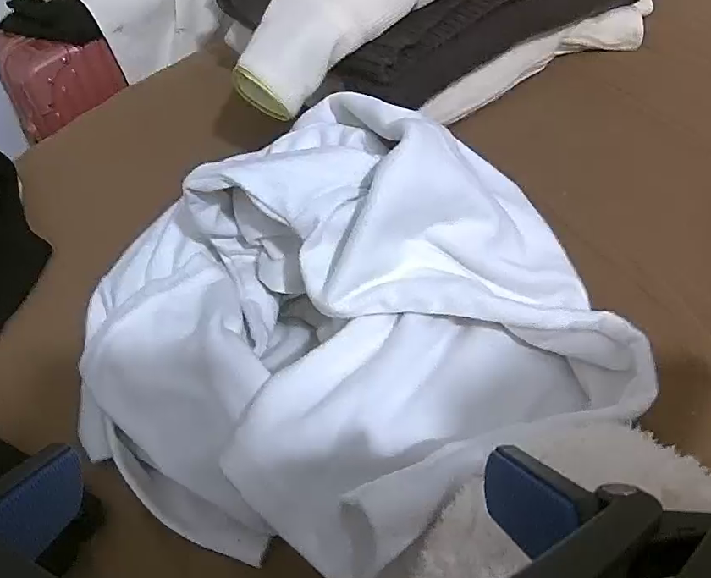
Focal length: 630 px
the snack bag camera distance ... Can't see any snack bag.
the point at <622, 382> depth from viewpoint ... 28.5 centimeters.
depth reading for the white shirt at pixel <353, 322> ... 28.6 centimeters.
